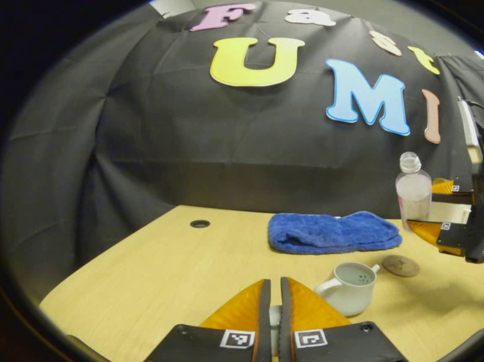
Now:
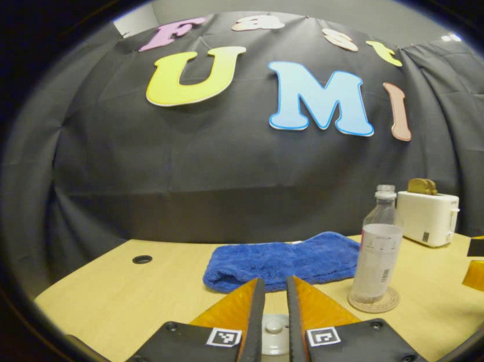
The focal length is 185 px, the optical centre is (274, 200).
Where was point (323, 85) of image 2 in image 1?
[372, 86]
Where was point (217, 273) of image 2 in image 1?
[285, 235]
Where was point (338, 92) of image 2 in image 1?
[384, 94]
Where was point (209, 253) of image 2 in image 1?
[266, 220]
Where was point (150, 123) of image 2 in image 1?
[215, 99]
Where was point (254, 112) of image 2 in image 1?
[311, 101]
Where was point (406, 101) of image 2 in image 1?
[440, 108]
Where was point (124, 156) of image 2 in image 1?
[185, 127]
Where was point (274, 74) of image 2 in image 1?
[331, 70]
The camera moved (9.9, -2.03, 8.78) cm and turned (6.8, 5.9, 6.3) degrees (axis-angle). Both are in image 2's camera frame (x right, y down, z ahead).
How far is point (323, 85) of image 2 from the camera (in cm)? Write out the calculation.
Match in image 1: (372, 86)
Lens distortion: too large to triangulate
Depth ≈ 52.8 cm
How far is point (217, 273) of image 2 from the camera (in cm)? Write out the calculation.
Match in image 1: (285, 235)
Lens distortion: too large to triangulate
Depth ≈ 30.6 cm
